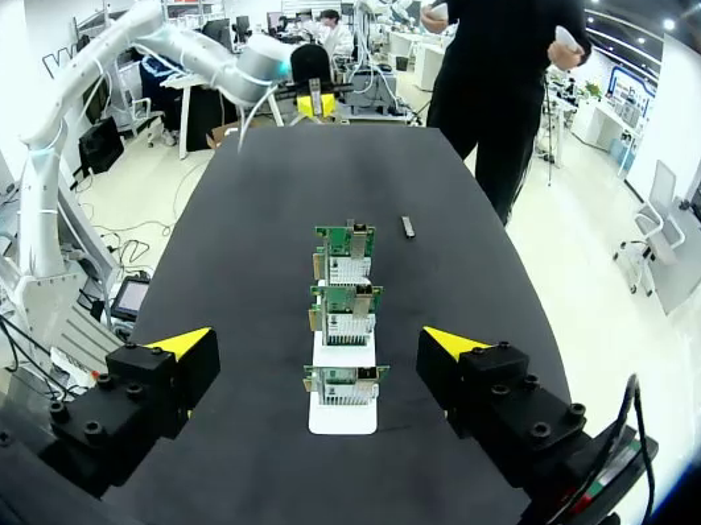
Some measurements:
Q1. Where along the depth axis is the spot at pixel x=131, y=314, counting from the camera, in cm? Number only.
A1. 75.6

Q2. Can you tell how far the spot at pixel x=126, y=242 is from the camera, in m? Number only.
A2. 1.439

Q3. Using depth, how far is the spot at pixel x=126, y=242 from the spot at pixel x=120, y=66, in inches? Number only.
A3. 101.0

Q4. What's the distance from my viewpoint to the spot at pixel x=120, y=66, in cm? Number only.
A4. 183.9

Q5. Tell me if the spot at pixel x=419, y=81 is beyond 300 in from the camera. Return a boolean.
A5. False

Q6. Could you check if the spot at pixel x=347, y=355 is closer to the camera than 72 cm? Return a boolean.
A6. True

